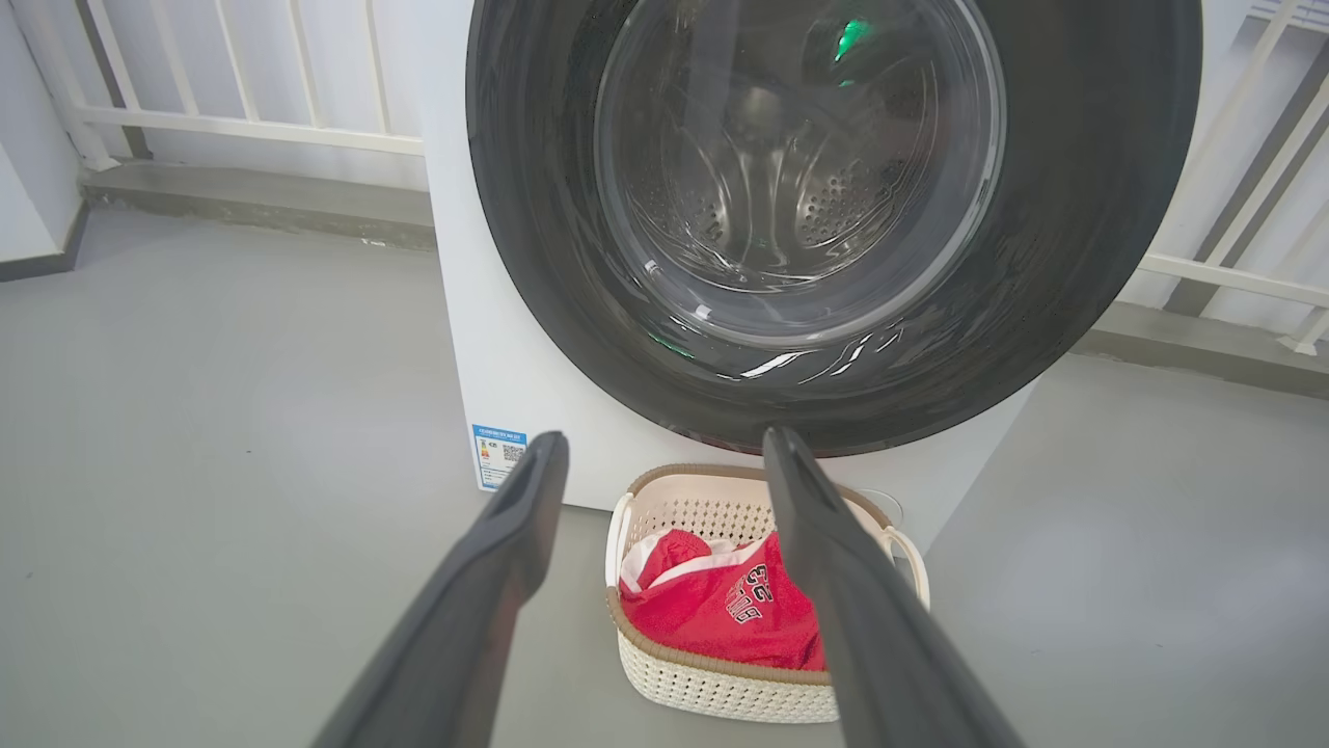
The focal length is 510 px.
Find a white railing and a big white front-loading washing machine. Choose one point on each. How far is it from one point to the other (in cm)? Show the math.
White railing: at (357, 141), depth ≈ 121.9 cm
Big white front-loading washing machine: at (801, 206), depth ≈ 47.5 cm
Difference in the image plane ≈ 94.9 cm
Depth difference = 121.9 - 47.5 = 74.4 cm
Total distance = √(difference in the image plane² + depth difference²) = √(94.9² + 74.4²) = 120.6 cm
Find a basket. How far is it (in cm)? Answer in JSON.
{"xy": [708, 500], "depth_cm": 60.5}
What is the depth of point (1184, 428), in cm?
102.6
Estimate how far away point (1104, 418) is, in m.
1.033
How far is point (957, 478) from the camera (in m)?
0.563
